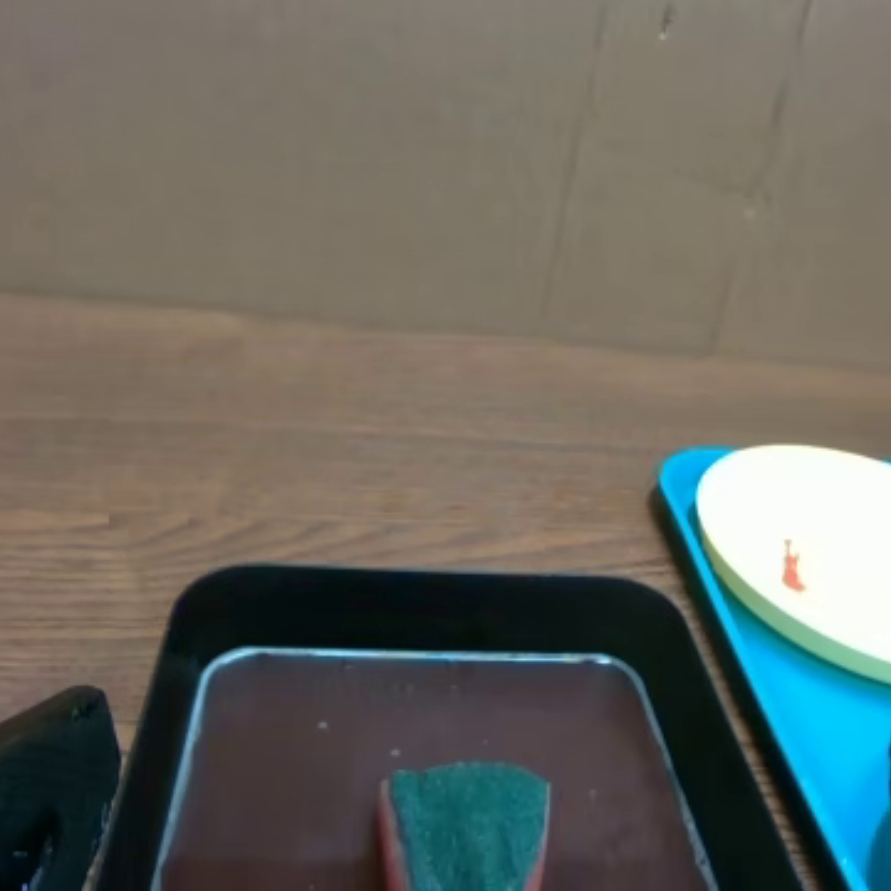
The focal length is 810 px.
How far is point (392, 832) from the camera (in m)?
0.233
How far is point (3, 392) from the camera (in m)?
0.446
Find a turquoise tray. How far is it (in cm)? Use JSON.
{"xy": [827, 709], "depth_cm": 33.4}
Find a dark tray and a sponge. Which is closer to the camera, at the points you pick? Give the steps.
Dark tray: pixel (540, 664), depth ≈ 32.9 cm
Sponge: pixel (464, 813), depth ≈ 23.7 cm
Compare the depths: 23.7 < 32.9
Closer to the camera: sponge
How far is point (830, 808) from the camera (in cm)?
29.1
